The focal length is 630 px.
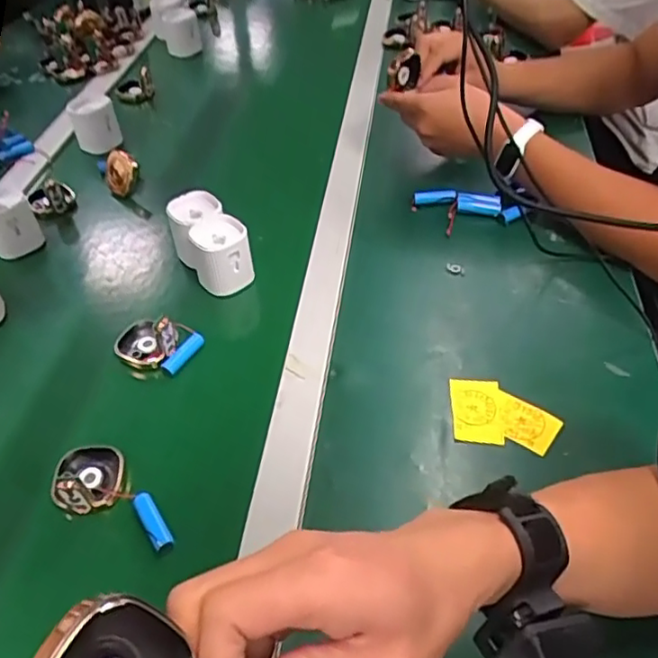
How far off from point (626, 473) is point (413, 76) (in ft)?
1.903

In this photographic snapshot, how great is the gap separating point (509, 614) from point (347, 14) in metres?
1.431

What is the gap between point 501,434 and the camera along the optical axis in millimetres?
526

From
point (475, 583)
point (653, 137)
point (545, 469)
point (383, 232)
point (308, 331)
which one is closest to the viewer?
point (475, 583)

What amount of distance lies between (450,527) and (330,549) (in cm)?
8.4

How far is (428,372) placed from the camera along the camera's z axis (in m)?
0.588

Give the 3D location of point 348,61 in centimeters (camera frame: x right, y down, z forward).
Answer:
(5.0, -67.9, 158.4)

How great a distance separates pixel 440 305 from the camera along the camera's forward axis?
653 mm

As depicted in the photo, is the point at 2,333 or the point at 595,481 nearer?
the point at 595,481

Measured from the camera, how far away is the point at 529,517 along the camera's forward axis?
1.001 ft

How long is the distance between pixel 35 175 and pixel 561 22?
89.0 cm

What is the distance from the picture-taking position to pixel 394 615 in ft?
0.751

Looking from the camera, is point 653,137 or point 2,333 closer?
point 2,333

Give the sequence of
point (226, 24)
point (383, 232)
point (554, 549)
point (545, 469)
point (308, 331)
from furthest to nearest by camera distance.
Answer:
point (226, 24)
point (383, 232)
point (308, 331)
point (545, 469)
point (554, 549)

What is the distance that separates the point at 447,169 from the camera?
2.645 ft

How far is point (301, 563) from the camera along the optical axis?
226mm

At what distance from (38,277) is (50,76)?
60.1 cm

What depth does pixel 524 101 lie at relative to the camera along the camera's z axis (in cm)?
89.0

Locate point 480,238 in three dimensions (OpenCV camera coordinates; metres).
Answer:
(0.178, -0.106, 0.737)

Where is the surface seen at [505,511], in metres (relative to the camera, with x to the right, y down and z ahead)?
(0.085, 0.088, 0.302)

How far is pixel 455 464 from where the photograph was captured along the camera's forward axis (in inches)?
19.99

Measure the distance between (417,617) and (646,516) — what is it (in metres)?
0.193

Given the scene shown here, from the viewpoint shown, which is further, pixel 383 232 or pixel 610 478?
pixel 383 232
